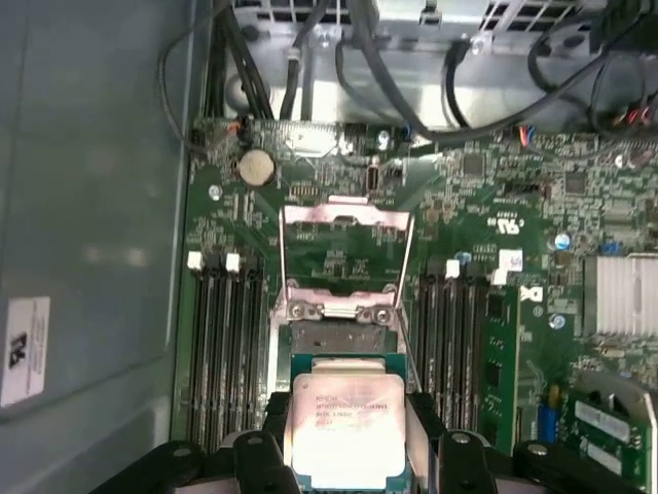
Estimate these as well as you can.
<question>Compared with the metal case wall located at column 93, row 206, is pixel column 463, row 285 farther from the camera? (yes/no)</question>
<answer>Yes.</answer>
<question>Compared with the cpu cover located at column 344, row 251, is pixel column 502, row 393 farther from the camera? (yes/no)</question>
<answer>No.</answer>
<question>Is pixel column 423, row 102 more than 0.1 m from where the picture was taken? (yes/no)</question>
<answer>Yes.</answer>
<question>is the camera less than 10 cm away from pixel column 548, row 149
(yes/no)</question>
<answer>No.</answer>
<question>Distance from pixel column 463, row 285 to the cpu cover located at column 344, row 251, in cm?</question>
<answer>6.7 cm.</answer>
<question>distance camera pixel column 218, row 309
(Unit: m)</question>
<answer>0.225 m.</answer>
